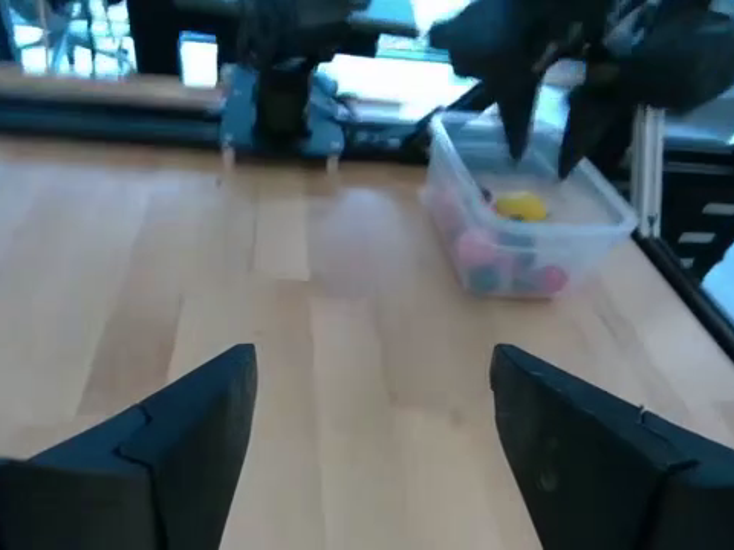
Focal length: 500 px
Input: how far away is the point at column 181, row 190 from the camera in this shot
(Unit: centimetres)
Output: 43.4 centimeters.
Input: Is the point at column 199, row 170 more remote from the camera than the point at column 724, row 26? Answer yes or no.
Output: Yes.
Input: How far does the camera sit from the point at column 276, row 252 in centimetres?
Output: 39.6 centimeters.
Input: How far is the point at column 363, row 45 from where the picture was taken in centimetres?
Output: 44.8 centimeters.
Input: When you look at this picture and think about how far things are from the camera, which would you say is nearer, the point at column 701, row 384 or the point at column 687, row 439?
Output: The point at column 687, row 439.
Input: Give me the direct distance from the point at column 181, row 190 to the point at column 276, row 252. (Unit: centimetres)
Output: 11.6 centimeters.
